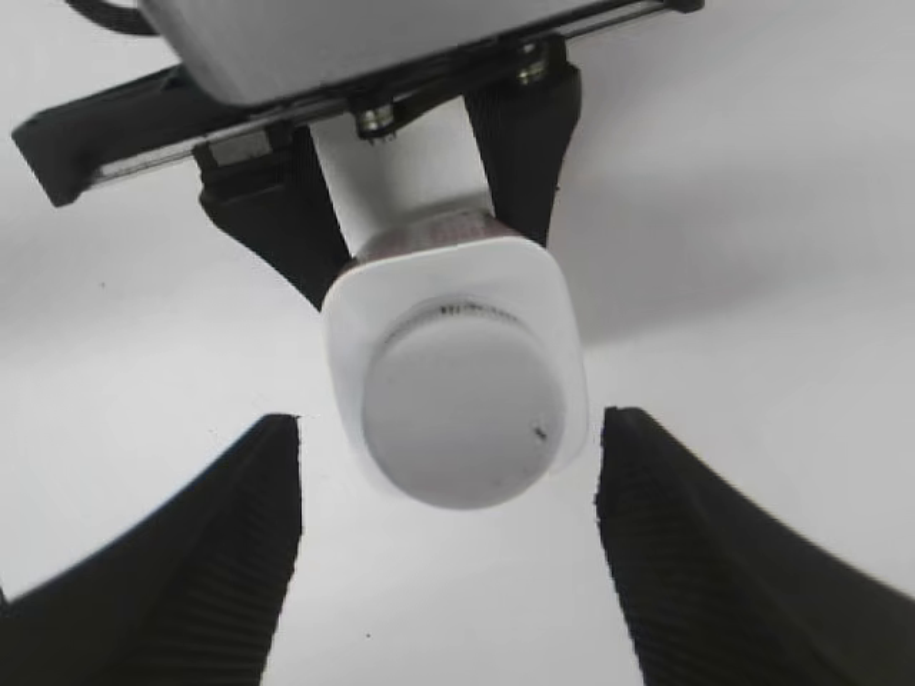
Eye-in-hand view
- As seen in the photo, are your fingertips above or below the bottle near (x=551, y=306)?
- Below
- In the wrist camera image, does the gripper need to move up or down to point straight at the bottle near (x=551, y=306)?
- Up
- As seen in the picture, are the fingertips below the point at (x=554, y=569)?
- No
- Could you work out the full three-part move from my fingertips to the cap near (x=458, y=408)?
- Right 1 mm, up 4 mm, forward 11 mm
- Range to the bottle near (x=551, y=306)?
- 153 mm
